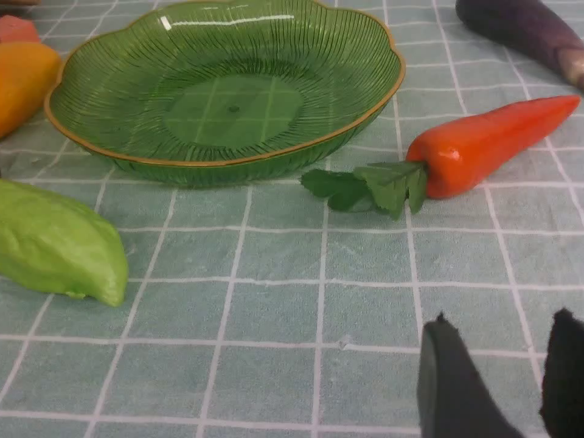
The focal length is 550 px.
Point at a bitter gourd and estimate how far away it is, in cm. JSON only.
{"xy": [19, 229], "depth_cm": 27.5}
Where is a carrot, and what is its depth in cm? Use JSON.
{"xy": [465, 148], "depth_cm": 31.0}
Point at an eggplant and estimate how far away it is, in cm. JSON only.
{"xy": [519, 23], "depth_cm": 44.0}
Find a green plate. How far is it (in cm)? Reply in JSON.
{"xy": [216, 95], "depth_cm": 44.1}
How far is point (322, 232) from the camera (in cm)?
31.6
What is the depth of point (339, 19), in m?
0.45
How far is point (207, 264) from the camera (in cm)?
30.4
